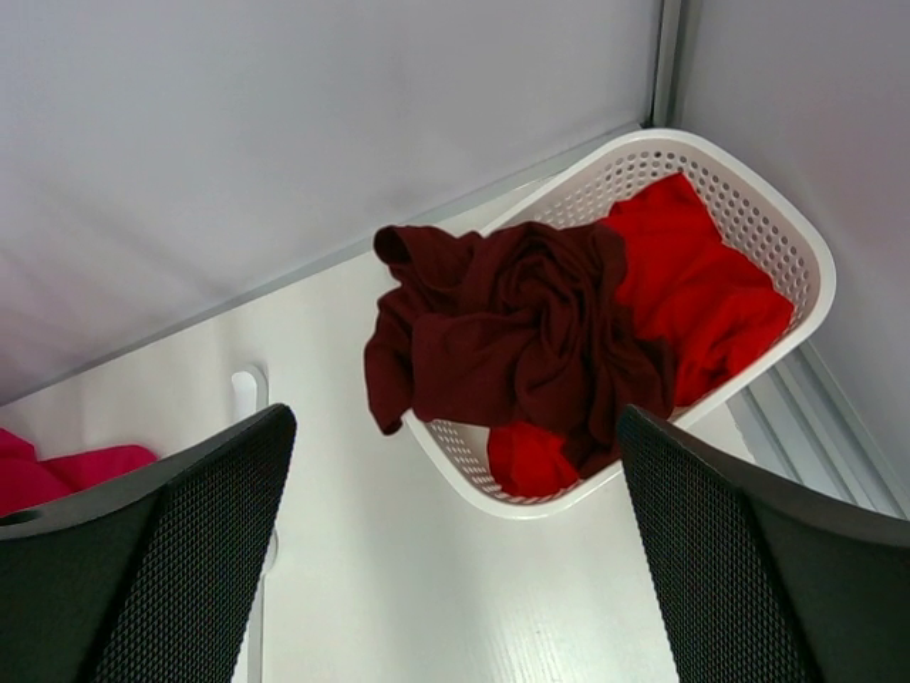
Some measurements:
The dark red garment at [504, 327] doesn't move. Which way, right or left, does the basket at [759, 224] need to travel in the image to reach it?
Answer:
Left.
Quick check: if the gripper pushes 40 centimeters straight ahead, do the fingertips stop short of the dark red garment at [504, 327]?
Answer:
No.
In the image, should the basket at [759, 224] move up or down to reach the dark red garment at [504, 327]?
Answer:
Down.
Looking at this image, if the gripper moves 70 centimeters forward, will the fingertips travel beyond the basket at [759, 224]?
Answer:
Yes.
